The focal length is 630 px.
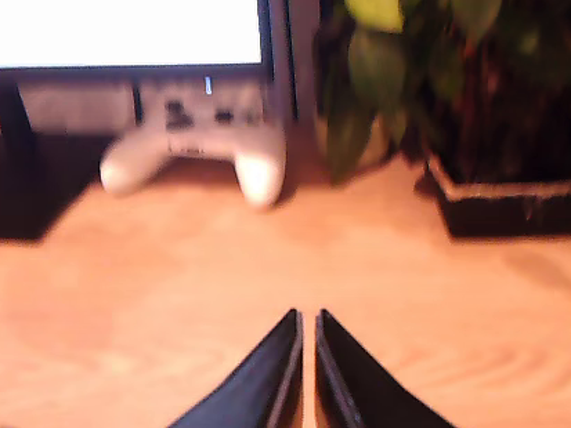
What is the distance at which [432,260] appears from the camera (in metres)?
0.421

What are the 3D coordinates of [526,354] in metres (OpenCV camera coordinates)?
(0.130, 0.076, 0.343)

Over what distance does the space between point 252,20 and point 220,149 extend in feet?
0.446

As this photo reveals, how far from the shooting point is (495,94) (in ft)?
1.473

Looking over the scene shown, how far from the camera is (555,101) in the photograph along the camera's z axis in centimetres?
45.9

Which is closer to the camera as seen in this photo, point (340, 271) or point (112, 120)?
point (340, 271)

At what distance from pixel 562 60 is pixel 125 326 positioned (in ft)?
1.039

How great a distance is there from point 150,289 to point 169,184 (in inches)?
5.67

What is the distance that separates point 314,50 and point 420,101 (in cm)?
12.6

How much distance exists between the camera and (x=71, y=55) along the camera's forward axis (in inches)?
17.08

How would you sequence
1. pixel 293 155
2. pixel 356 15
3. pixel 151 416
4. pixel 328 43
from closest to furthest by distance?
pixel 151 416, pixel 356 15, pixel 328 43, pixel 293 155

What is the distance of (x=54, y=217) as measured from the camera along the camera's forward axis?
19.95 inches

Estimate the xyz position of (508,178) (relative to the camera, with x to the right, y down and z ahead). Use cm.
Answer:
(16.9, -2.7, 47.5)

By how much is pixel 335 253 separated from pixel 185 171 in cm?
18.6

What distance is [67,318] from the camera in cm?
40.5

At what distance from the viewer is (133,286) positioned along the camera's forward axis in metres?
0.427

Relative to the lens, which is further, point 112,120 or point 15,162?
point 112,120

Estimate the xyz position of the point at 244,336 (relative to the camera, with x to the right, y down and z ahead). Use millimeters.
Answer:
(-25, 73, 376)

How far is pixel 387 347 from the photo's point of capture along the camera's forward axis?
35.7 centimetres

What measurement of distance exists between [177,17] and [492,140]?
246mm

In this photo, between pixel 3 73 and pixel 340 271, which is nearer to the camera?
pixel 340 271

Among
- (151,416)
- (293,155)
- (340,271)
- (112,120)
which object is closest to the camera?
(151,416)

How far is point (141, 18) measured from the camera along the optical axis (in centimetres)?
41.0
